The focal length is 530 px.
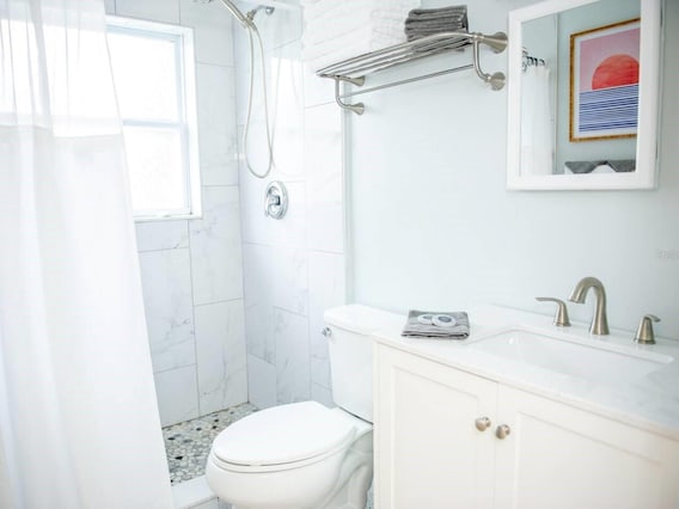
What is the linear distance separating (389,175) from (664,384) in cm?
119

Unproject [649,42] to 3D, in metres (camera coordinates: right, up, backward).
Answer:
(0.71, 0.49, -1.23)

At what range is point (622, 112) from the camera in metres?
1.31

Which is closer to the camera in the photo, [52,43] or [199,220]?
[52,43]

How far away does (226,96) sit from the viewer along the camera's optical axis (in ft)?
9.34

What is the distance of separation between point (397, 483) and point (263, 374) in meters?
1.53

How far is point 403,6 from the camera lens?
1736 millimetres

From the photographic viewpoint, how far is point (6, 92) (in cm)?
141

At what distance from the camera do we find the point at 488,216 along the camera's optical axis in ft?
5.46

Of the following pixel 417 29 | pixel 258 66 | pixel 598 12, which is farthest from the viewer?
pixel 258 66

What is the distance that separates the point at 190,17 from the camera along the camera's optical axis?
269 centimetres

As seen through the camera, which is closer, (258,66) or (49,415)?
(49,415)

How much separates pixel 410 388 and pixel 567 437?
436 millimetres

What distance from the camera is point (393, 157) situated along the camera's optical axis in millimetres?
1981

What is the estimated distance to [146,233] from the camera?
2.65 m

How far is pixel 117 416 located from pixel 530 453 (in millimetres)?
1215

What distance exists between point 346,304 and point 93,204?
107 centimetres

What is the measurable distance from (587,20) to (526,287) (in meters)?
0.73

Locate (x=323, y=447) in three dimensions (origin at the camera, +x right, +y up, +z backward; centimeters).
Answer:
(-5, -62, -170)

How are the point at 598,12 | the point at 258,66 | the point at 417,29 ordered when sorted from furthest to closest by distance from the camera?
1. the point at 258,66
2. the point at 417,29
3. the point at 598,12

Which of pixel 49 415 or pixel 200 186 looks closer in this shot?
pixel 49 415

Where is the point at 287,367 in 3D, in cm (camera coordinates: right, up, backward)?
(-26, -57, -268)

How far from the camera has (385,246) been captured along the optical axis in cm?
207
